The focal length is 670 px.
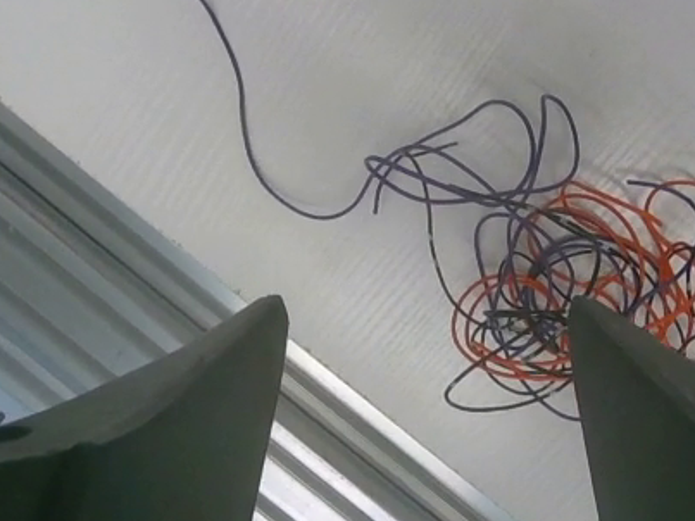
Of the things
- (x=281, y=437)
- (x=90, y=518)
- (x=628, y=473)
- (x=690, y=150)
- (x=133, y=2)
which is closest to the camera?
(x=90, y=518)

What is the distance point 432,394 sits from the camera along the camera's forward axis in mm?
334

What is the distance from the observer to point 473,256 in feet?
1.035

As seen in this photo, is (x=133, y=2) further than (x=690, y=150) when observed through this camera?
Yes

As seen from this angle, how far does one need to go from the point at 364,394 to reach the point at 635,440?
24.9 cm

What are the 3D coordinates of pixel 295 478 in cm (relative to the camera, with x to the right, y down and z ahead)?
(-2.6, 11.3, 36.0)

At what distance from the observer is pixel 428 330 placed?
1.075 feet

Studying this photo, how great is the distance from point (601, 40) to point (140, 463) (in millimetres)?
270

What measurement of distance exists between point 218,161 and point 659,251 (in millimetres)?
213

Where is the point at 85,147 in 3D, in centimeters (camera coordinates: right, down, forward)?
(-12.8, -5.7, 34.8)

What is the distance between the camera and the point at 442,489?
1.132ft

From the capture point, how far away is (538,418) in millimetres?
325

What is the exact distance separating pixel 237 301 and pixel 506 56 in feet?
0.579

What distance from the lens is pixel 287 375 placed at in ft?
1.151

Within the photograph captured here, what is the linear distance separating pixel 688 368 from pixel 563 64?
0.223 meters

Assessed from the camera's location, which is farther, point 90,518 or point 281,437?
point 281,437

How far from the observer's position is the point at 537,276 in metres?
0.309

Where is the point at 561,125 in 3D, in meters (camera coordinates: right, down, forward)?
(0.097, -0.062, 0.294)

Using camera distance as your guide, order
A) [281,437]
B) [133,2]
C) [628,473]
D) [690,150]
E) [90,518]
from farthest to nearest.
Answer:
1. [281,437]
2. [133,2]
3. [690,150]
4. [628,473]
5. [90,518]

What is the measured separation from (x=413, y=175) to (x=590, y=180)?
0.082 m

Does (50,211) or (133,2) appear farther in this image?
(50,211)

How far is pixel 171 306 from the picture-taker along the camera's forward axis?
1.172ft

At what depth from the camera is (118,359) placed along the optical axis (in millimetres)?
368
